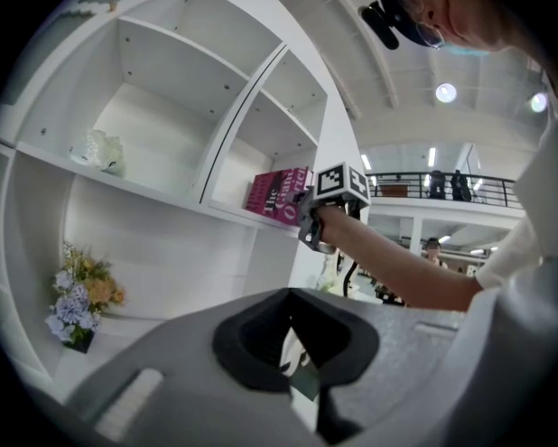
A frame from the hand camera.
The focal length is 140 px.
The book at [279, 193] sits 41 cm from the camera.
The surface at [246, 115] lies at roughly 34 cm from the camera.
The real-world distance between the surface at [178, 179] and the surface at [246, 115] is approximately 30 cm.
